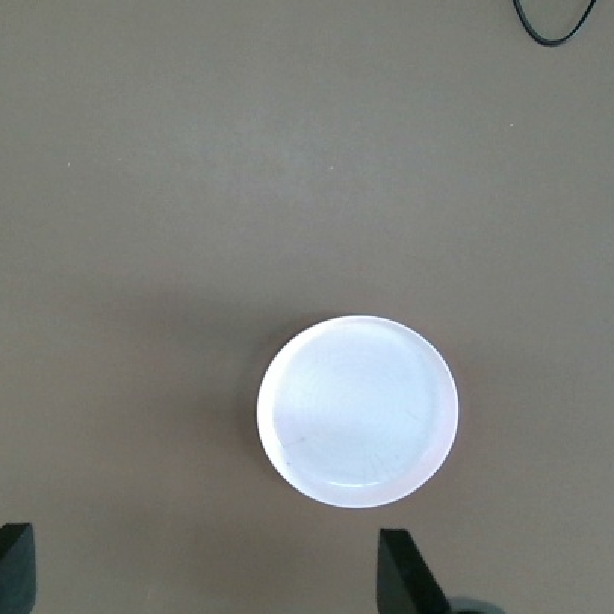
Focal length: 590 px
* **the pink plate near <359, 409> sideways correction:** 118 mm right.
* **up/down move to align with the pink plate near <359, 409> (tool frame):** 61 mm down.
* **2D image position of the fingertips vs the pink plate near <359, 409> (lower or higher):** Lower.
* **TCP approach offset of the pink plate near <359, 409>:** 386 mm.
